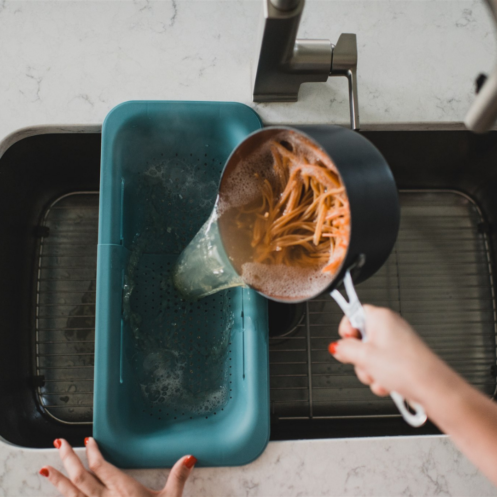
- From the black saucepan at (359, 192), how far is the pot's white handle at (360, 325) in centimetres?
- roughly 13.1 centimeters
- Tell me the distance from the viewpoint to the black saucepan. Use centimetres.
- roughly 64.2 centimeters
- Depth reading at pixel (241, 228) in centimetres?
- roughly 81.8 centimeters
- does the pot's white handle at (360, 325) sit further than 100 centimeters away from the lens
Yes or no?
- no
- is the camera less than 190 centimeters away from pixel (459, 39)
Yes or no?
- yes
